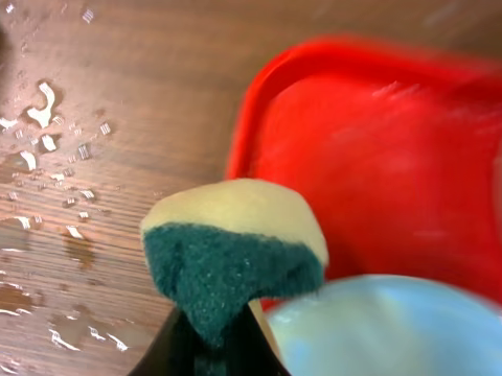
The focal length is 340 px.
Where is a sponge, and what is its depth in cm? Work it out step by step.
Location: (234, 243)
Edges: (197, 188), (263, 297)
Size in the image = √((263 - 197)² + (297 - 188)²) = 127 px
Actual size ≈ 3.2 cm
Depth = focal length × actual size / size in the image = 340 × 3.2 / 127 = 8.6 cm
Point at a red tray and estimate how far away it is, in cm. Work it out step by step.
Location: (375, 120)
Edges: (381, 273), (422, 50)
Size in the image = √((422 - 381)² + (273 - 50)²) = 227 px
Actual size ≈ 13.0 cm
Depth = focal length × actual size / size in the image = 340 × 13.0 / 227 = 19.5 cm
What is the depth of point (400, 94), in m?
0.190
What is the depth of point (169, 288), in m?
0.080
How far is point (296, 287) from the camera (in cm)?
8.5
